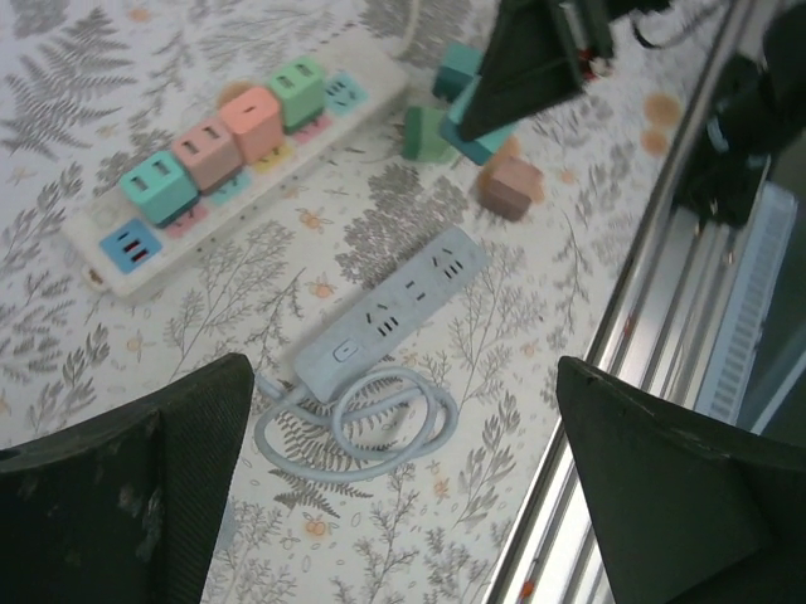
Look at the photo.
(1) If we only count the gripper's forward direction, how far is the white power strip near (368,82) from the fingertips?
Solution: 33.9 cm
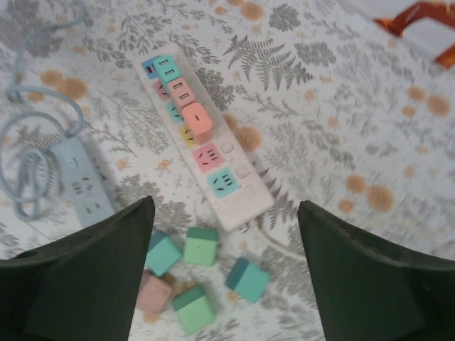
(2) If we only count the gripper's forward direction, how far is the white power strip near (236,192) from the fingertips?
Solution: 13.9 cm
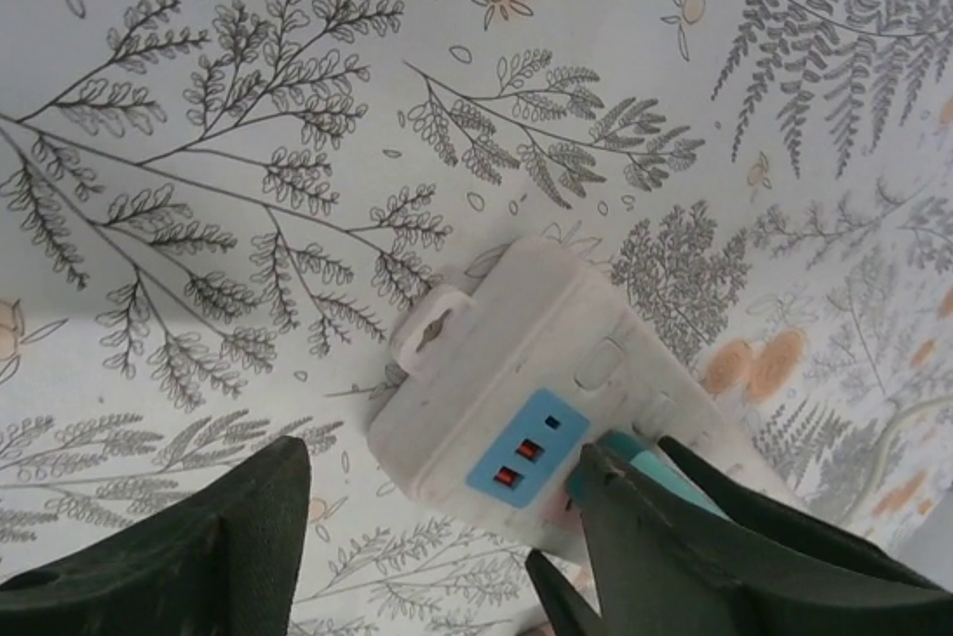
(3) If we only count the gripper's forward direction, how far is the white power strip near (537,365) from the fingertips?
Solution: 3.4 cm
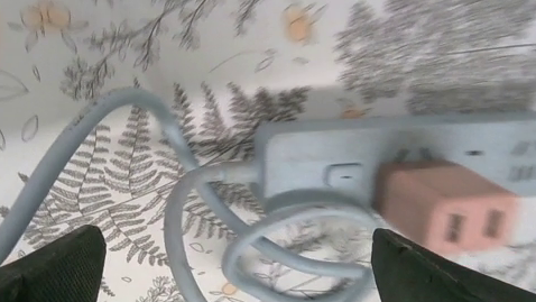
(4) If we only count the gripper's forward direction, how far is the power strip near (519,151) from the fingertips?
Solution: 7.7 cm
